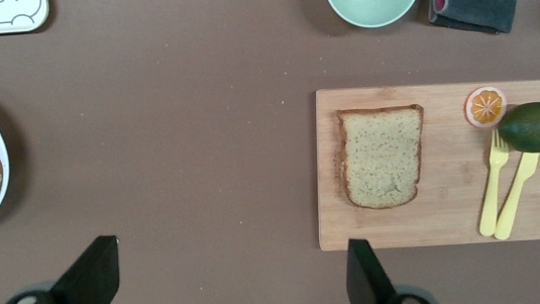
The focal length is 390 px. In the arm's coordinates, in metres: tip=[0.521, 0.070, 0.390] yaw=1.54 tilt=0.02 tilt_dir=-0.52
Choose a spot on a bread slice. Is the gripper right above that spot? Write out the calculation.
Bread slice: pixel (379, 138)
Going straight down, the gripper lands at: (254, 111)
Error right in the picture ≈ 0.169 m
Error up in the picture ≈ -0.037 m
Picture right, in the arm's axes = (cos(yaw), sin(yaw)) = (cos(1.54), sin(1.54)) = (0.031, 1.000)
Picture up, in the arm's axes = (-sin(yaw), cos(yaw)) = (-1.000, 0.031)
Move = error right × picture right + error up × picture up = 0.169 × (0.031, 1.000) + (-0.037) × (-1.000, 0.031) = (0.042, 0.168) m
Target = tip + move = (0.521, 0.070) + (0.042, 0.168) = (0.563, 0.238) m
Distance to move = √(0.042² + 0.168²) = 0.173 m
Lined up (within 0.02 m)? 0.173 ≥ 0.02, so no
